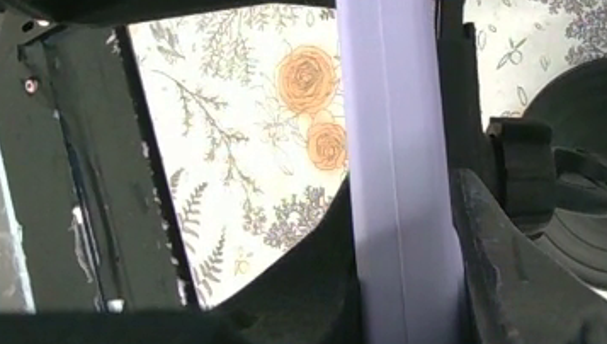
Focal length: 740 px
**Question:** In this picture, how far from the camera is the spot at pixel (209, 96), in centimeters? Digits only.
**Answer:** 46.4

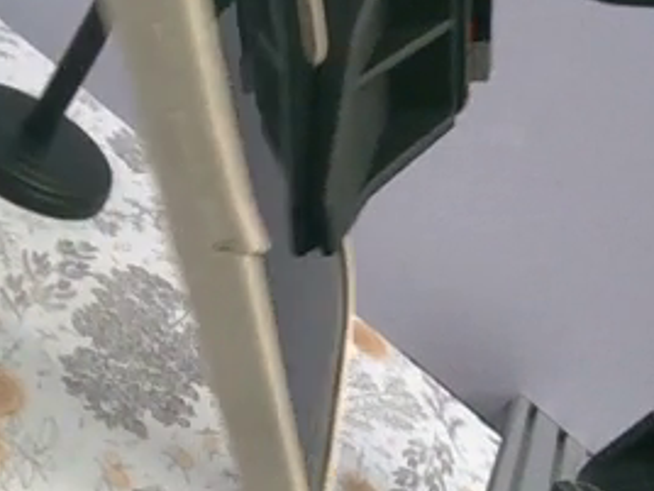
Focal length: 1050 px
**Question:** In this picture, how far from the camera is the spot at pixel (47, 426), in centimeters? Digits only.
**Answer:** 46.2

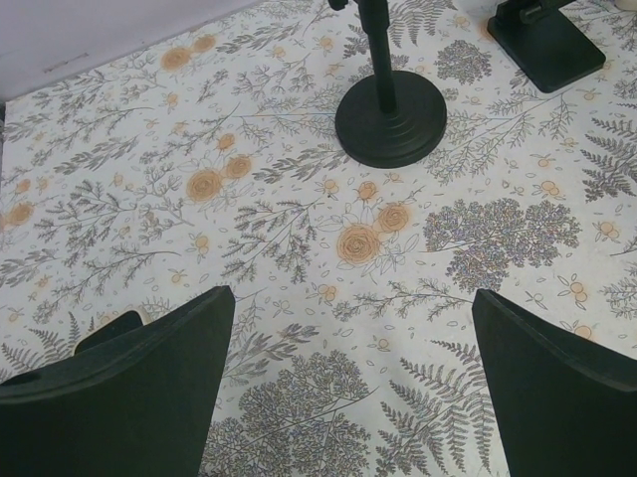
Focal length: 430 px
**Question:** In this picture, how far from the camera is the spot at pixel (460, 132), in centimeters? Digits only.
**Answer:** 40.8

